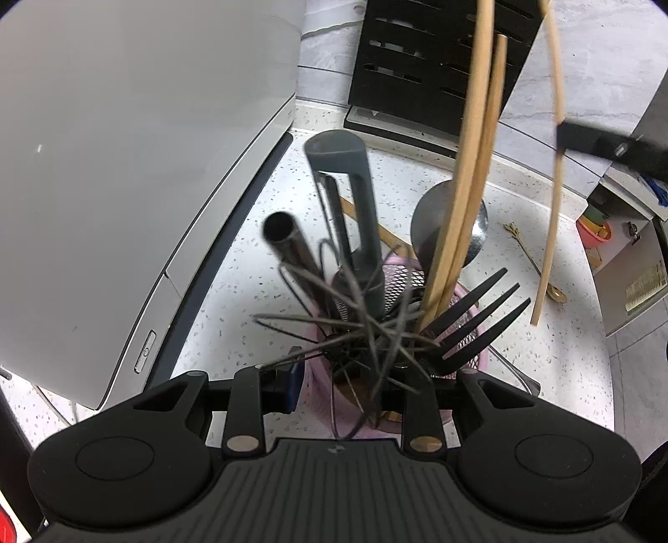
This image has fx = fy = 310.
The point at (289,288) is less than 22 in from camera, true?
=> yes
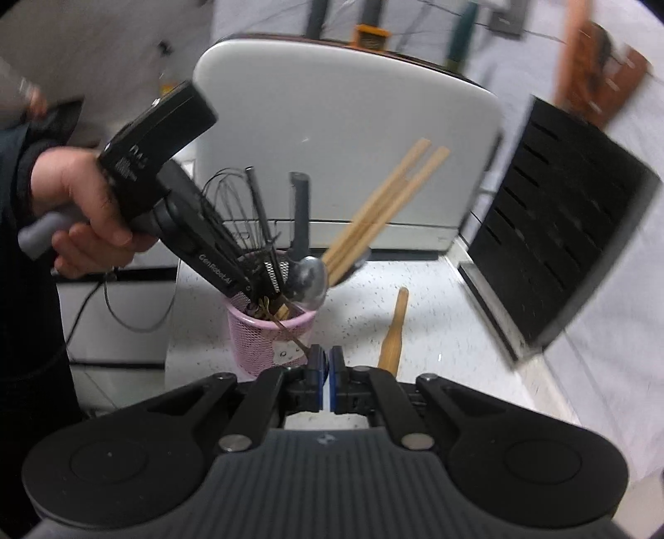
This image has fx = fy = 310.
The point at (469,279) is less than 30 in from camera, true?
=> yes
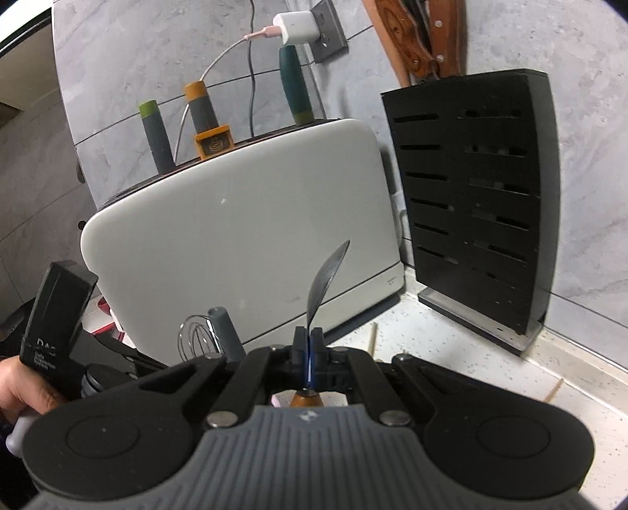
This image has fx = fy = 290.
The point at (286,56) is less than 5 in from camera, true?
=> no
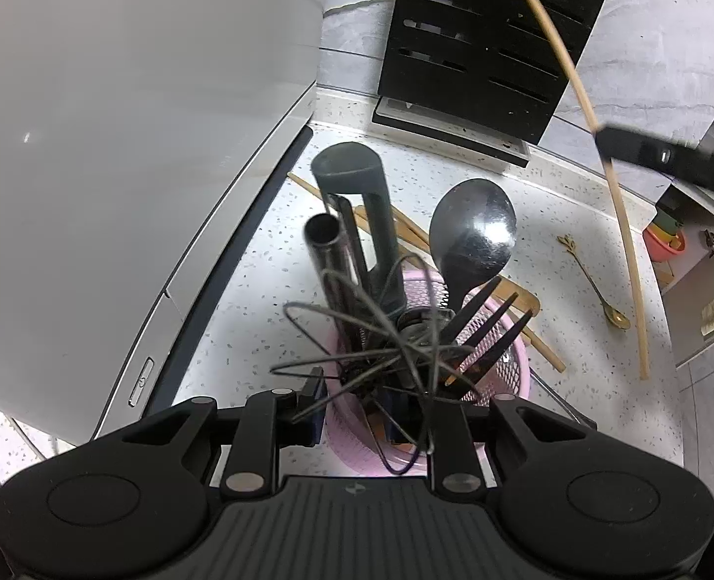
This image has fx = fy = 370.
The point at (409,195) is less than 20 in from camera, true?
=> yes
